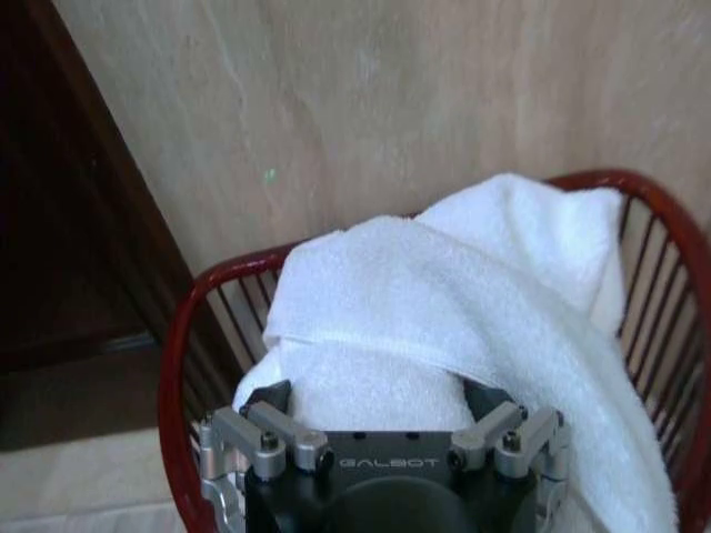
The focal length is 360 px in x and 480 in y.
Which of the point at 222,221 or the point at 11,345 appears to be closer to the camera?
the point at 222,221

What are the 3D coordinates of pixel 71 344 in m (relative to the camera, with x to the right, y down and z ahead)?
(-0.466, 0.089, 0.576)

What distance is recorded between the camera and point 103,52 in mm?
260

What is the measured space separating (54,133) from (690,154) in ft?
1.675

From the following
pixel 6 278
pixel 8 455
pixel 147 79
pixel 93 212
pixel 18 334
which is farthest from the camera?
pixel 8 455

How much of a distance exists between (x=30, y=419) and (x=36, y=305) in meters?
0.275

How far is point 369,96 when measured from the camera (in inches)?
10.93

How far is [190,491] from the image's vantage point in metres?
0.210

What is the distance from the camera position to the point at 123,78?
0.269 m

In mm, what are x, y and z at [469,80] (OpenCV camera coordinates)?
(83, -109, 273)

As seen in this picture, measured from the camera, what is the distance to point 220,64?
265mm

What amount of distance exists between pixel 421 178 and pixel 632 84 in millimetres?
167

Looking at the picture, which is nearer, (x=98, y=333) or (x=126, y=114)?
(x=126, y=114)

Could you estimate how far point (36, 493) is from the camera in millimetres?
688

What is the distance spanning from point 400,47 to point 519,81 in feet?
0.308

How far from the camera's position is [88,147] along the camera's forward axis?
10.83 inches

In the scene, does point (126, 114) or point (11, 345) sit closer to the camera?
point (126, 114)

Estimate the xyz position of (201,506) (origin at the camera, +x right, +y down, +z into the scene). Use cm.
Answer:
(-9.1, 10.1, 20.5)

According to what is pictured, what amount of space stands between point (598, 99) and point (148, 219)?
382mm

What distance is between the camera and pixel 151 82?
271 mm

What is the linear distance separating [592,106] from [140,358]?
0.652 meters

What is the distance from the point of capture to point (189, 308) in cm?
31.2

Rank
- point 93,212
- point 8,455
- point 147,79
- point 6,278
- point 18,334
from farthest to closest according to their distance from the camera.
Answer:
point 8,455 → point 18,334 → point 6,278 → point 93,212 → point 147,79
